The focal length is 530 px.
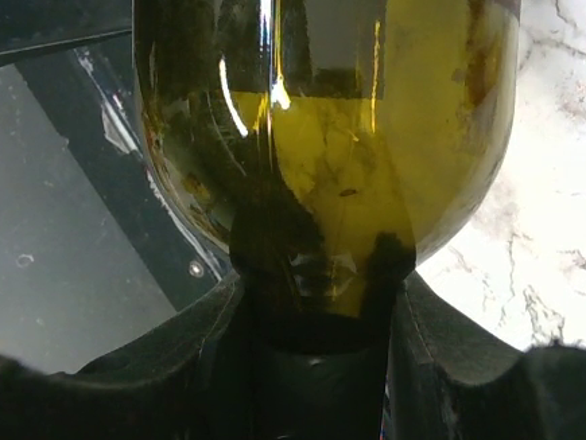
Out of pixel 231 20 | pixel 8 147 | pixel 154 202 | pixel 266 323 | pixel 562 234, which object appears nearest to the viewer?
pixel 231 20

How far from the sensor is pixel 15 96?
418mm

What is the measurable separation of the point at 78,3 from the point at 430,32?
0.109 meters

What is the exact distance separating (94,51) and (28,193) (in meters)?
0.154

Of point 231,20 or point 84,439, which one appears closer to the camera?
point 84,439

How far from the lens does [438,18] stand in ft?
0.255

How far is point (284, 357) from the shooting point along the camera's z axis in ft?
0.339

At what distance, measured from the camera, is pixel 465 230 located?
287 mm

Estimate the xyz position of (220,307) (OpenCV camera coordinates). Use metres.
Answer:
(-0.013, 0.016, 0.103)

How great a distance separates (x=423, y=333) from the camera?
3.38 inches

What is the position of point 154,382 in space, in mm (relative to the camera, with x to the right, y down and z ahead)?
(-16, 19, 64)

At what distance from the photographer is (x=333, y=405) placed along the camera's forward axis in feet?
0.350

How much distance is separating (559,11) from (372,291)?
0.645 feet

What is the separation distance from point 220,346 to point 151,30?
0.053 metres

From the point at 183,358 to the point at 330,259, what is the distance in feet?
0.092

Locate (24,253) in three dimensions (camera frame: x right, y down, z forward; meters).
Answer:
(-0.235, 0.029, 0.494)

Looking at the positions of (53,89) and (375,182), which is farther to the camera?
(53,89)

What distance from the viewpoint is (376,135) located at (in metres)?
0.079

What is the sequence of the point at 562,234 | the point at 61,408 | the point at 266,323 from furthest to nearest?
the point at 562,234 → the point at 266,323 → the point at 61,408

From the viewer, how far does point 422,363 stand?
0.236 feet

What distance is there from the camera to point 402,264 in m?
0.095

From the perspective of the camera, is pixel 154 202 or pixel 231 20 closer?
pixel 231 20

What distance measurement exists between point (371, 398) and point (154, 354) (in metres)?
0.049
